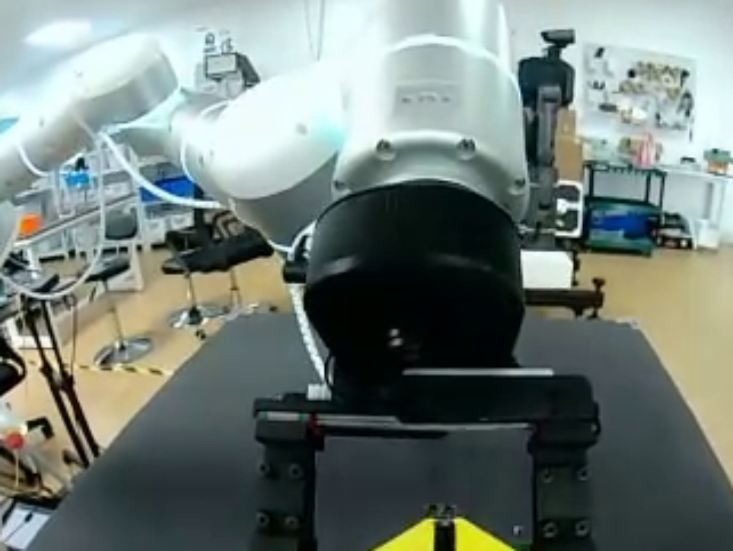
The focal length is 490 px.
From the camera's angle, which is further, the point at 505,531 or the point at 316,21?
the point at 316,21

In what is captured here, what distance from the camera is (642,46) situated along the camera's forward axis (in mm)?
3437

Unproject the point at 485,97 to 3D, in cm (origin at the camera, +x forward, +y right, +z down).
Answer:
(21.1, 5.2, -8.5)

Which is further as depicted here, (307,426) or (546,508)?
(307,426)

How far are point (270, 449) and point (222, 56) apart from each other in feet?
15.15

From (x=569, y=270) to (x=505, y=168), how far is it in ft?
7.42

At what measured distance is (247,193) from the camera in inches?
11.81

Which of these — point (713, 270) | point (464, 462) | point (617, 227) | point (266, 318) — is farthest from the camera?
point (617, 227)

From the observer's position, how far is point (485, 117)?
205mm

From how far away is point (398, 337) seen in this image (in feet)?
0.50

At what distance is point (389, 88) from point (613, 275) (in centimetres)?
329.1

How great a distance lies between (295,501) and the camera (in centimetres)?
16.7

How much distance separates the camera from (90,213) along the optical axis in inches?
122.24

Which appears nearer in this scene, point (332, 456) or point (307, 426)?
point (307, 426)

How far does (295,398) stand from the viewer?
19.1cm

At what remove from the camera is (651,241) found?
3.54 meters

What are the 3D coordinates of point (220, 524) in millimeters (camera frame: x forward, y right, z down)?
(381, -142, 215)

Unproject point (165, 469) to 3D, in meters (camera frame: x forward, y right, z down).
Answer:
(0.459, -0.226, 0.196)

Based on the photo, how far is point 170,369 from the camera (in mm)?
2333

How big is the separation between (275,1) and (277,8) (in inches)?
3.24

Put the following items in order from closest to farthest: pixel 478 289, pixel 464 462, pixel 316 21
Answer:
pixel 478 289 → pixel 464 462 → pixel 316 21

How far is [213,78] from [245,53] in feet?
1.33

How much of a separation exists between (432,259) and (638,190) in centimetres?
442.8
